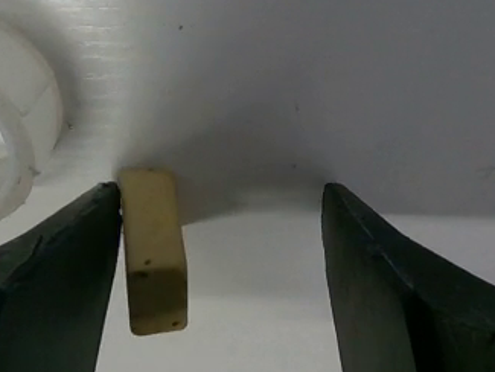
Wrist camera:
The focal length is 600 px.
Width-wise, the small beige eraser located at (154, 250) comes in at 1.3 cm.
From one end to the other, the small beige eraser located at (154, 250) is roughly 3.8 cm.
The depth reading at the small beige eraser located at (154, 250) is 13.0 cm.
